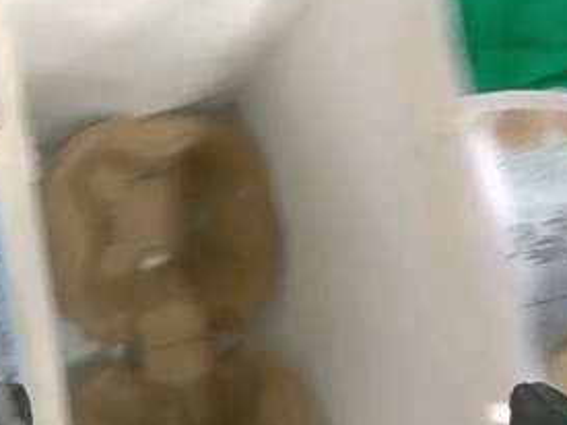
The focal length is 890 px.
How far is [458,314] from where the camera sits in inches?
10.39

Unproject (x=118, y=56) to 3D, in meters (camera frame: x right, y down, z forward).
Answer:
(-0.062, -0.058, 0.341)

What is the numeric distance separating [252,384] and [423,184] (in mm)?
199

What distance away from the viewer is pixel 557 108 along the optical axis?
0.541 metres

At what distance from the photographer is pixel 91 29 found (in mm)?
312

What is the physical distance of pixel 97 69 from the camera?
0.349 metres

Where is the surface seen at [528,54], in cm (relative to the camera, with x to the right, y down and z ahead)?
(12.4, -7.9, 45.3)

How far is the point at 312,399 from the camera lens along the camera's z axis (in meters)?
0.411

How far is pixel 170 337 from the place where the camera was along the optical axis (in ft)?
1.434

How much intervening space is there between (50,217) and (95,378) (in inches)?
3.29

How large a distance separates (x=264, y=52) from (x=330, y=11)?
0.224 ft

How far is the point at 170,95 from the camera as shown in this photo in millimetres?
394

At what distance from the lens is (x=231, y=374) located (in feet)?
1.444

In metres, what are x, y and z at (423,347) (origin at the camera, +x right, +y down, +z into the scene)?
(0.047, 0.045, 0.293)

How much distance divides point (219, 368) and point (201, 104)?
5.15 inches

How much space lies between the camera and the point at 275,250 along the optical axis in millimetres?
435

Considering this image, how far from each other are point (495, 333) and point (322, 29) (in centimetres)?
12.5
